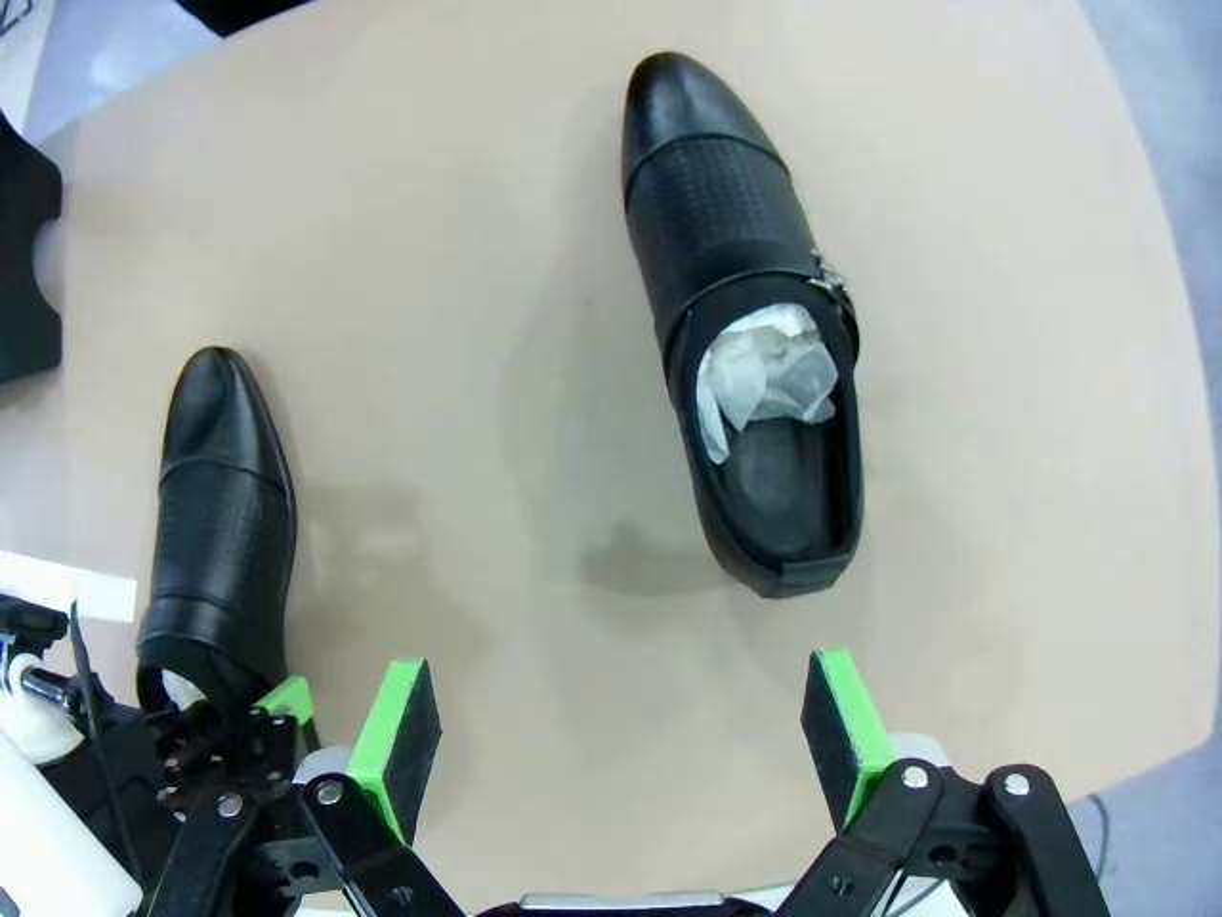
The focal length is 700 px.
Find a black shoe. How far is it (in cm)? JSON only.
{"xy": [722, 247], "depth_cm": 26.8}
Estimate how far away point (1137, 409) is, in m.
0.327
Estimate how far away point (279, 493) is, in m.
0.340
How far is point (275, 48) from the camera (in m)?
0.361
